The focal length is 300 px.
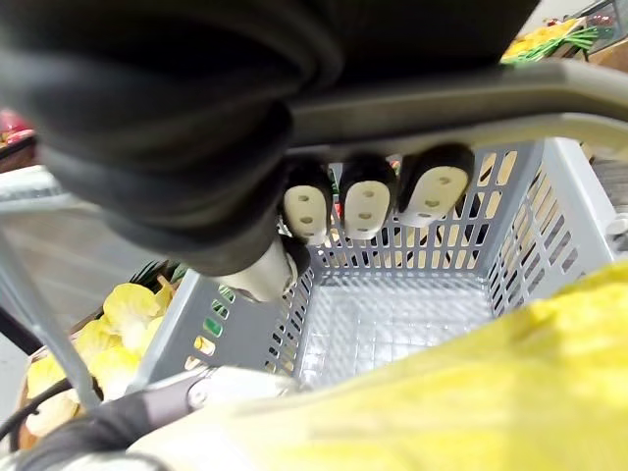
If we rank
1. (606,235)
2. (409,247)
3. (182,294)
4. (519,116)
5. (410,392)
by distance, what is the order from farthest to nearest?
(409,247) > (182,294) > (606,235) > (410,392) > (519,116)

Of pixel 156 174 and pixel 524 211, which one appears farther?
pixel 524 211

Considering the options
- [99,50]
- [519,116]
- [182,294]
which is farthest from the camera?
[182,294]

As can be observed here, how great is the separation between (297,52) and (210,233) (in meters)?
0.04

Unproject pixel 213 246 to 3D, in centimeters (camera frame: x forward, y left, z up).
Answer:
(6.8, 2.1, 0.0)

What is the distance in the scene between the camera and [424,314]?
1.128ft

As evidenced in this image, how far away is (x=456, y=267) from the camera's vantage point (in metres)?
0.35

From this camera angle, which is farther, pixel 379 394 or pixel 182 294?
pixel 182 294

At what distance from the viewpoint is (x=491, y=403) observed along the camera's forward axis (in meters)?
0.09

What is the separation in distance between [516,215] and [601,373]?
221 millimetres

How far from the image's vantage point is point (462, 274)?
357 mm

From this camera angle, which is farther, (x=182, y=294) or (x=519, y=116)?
(x=182, y=294)

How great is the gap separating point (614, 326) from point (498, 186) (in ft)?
0.67

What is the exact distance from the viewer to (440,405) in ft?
0.30

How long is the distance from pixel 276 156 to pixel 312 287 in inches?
13.63

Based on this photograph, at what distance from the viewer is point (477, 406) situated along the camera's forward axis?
9.0cm

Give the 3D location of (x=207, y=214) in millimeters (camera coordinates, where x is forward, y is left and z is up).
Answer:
(61, 20, 7)

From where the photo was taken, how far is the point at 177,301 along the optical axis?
222 mm

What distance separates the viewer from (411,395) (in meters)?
0.10

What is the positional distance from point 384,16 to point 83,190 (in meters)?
0.06

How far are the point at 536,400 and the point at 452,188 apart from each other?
2.66 inches

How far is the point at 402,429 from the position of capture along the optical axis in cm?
9.0

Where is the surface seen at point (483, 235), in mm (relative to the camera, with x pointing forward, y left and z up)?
(311, -186, 13)
